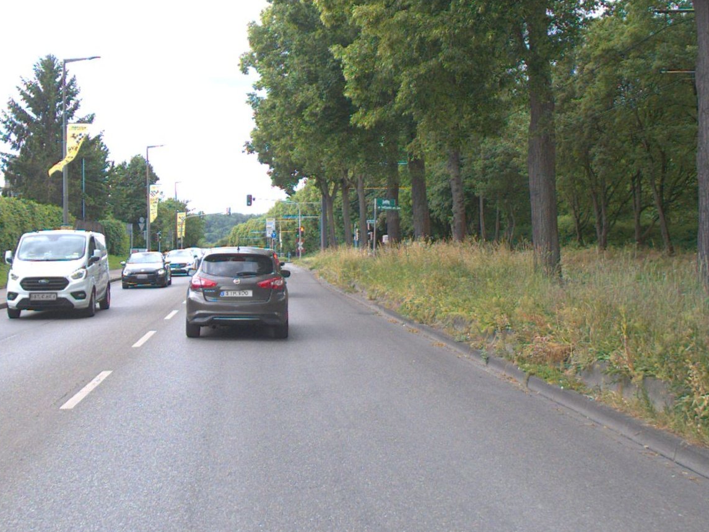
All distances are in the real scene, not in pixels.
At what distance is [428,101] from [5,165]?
5997 centimetres

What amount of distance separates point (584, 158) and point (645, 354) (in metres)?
47.0

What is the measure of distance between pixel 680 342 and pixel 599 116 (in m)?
44.1

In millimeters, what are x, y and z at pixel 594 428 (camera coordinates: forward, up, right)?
(8903, -1338, 2077)

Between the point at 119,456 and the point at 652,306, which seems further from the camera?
the point at 652,306

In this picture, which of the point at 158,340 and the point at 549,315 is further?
the point at 158,340

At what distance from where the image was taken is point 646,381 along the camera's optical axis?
9579mm

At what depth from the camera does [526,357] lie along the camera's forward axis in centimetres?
1267

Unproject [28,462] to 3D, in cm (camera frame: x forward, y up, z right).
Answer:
(706, -135, -234)

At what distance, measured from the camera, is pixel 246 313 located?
16274mm

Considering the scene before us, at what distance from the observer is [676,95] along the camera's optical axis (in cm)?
5307

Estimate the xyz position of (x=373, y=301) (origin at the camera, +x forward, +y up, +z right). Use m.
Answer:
(27.25, -0.91, 0.50)

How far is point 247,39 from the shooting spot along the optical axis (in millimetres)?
36763

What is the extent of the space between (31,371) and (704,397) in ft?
26.7

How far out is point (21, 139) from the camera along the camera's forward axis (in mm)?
72584

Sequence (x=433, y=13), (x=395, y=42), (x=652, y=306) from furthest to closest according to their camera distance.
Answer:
(x=433, y=13)
(x=395, y=42)
(x=652, y=306)

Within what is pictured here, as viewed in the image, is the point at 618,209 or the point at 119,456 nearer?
the point at 119,456

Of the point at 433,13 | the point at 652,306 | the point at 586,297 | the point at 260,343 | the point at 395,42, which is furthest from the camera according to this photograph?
the point at 433,13

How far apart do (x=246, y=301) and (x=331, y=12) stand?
520cm

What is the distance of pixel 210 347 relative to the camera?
1547 cm

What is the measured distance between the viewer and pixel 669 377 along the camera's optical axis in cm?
897

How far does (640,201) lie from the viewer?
5213cm

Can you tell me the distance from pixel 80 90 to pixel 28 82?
3.98m
